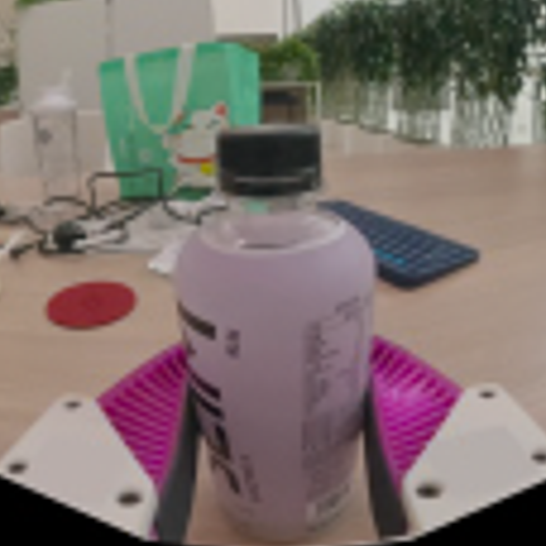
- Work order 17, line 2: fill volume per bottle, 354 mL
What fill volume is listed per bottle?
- 354 mL
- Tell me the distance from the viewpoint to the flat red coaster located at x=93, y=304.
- 37.3 centimeters.
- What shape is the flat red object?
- It is round.
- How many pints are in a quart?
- Two pints
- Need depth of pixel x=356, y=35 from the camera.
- 392.0 centimeters.
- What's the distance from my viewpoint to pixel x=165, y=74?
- 61.6 centimeters.
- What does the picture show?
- A gripper with magenta ribbed fingers is around a pale purple bottle with a black cap on a wooden table, with a green bag, a keyboard, cables and a red disc behind it.
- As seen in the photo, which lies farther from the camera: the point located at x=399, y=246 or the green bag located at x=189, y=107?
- The green bag.
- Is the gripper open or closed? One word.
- Closed
